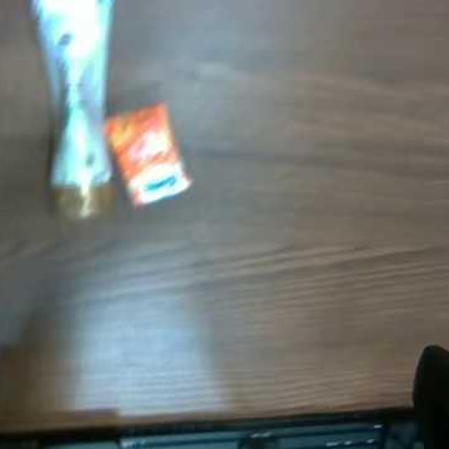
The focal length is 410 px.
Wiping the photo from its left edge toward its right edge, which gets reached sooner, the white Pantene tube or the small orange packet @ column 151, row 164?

the white Pantene tube

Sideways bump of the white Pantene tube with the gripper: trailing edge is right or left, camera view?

right

